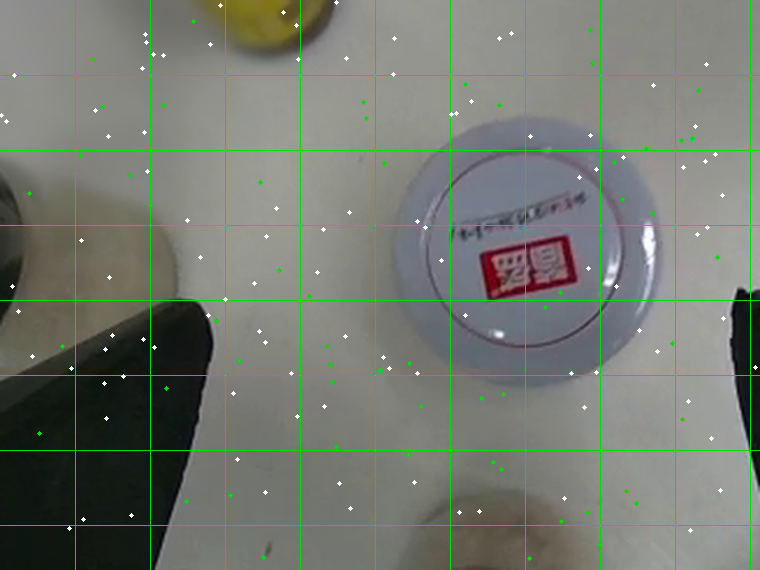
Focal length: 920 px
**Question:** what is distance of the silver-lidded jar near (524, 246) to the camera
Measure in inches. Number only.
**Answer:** 8

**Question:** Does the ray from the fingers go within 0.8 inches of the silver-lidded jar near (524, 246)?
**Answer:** No.

